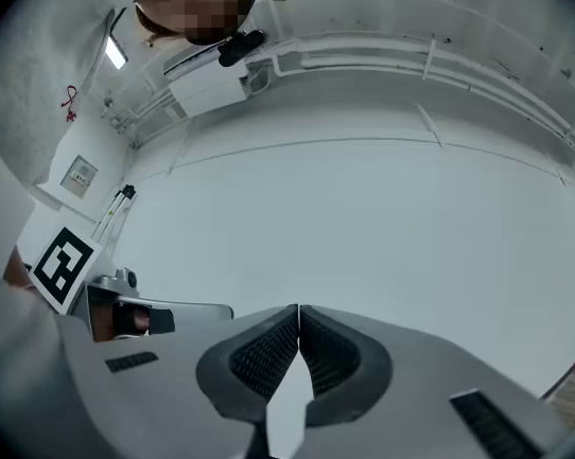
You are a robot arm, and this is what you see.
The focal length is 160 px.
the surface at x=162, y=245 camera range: 43.0 in.
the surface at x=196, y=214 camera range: 43.5 in.
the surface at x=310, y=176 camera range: 38.2 in.
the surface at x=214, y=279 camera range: 34.4 in.
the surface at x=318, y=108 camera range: 49.3 in.
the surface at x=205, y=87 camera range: 48.8 in.
